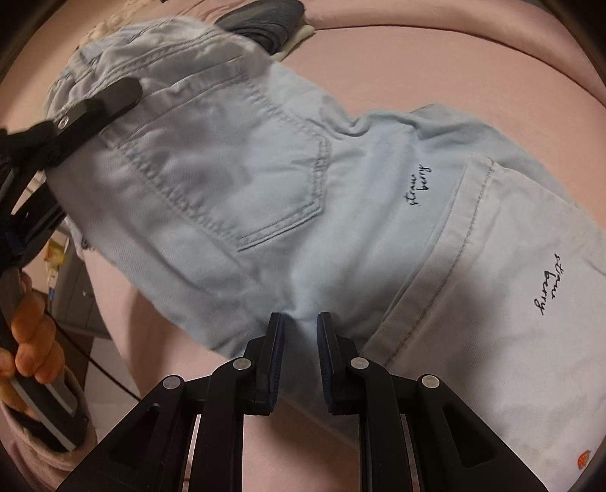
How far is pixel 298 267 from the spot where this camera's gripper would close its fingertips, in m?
0.031

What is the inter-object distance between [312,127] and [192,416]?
188 millimetres

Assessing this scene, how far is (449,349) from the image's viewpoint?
0.291 ft

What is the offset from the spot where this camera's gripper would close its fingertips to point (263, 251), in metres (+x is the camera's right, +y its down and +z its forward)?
(-0.023, -0.040, 0.006)

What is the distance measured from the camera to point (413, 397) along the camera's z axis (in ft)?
0.200

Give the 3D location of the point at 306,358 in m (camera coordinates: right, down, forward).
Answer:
(0.002, 0.050, 0.110)

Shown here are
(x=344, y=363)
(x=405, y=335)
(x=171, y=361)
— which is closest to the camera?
(x=344, y=363)

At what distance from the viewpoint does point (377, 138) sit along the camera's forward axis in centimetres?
15.1

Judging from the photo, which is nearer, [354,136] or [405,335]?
[405,335]

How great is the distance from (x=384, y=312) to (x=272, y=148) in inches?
5.04

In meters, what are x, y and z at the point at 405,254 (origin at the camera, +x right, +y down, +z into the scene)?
(0.055, -0.002, 0.116)

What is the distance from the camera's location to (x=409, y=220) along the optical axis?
12.1cm

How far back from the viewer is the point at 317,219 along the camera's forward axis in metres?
0.143

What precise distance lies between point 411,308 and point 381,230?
4.7 cm

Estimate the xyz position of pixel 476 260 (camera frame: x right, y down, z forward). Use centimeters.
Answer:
(8.8, 0.2, 9.5)

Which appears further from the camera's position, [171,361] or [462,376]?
[171,361]

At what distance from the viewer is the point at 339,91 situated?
19.8cm

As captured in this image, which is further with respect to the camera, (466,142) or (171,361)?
(171,361)

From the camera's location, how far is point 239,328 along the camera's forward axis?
121 mm

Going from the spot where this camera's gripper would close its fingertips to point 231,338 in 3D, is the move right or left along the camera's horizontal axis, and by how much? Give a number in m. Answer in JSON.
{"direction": "left", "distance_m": 0.039}

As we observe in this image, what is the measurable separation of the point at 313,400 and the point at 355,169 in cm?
14.0

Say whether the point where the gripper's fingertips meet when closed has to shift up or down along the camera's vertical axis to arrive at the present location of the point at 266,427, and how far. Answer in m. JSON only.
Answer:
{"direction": "down", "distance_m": 0.060}

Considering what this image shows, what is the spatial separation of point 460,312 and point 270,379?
9.0cm

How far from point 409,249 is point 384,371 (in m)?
0.070

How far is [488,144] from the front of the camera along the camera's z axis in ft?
0.352

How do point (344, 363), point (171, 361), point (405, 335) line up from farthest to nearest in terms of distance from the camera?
point (171, 361) > point (405, 335) > point (344, 363)

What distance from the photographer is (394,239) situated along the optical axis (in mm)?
122
